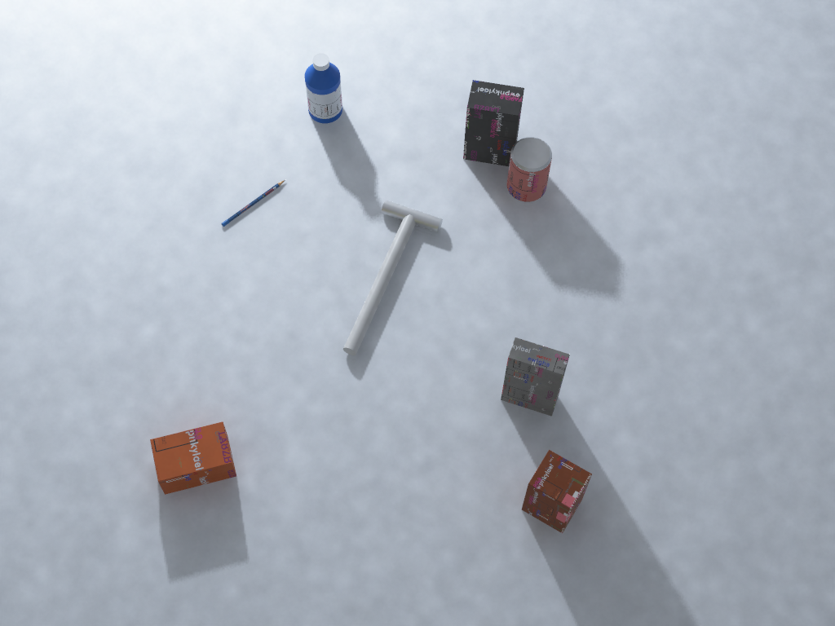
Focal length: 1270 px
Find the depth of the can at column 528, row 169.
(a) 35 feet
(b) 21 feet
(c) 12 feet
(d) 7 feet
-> (d) 7 feet
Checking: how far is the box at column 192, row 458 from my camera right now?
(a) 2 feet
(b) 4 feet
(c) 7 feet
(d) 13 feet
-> (c) 7 feet
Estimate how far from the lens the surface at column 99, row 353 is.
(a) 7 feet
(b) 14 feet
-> (a) 7 feet
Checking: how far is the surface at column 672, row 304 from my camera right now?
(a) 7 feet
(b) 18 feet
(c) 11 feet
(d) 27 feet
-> (a) 7 feet
